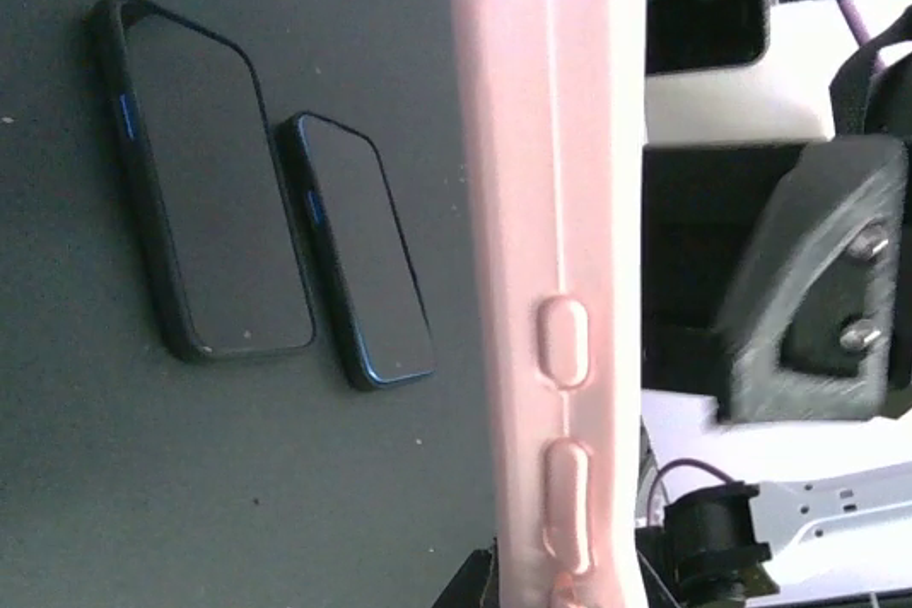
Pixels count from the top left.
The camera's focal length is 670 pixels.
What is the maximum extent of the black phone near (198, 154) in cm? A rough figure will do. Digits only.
15
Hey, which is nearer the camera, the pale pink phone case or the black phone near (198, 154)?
pale pink phone case
